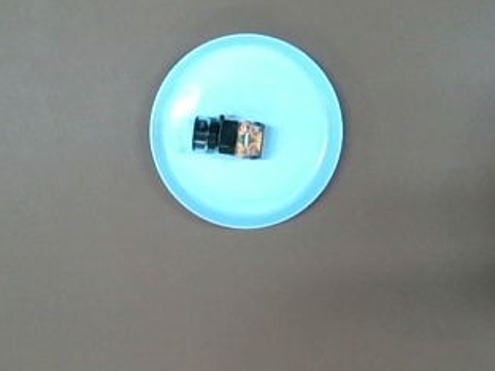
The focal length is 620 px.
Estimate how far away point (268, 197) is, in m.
0.615
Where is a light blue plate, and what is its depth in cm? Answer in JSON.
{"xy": [249, 76], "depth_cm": 59.5}
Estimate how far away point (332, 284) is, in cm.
63.3
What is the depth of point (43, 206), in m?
0.628
